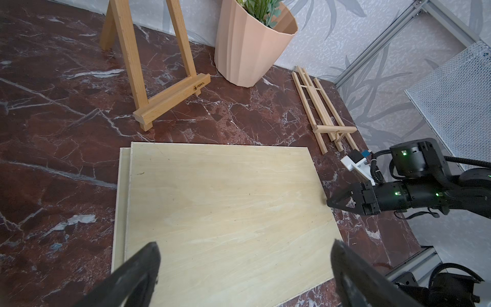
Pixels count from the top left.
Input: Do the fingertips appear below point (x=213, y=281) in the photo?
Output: No.
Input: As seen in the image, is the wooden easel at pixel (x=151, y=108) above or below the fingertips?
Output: Above.
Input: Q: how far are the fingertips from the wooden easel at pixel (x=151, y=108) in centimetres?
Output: ~30.4 cm.
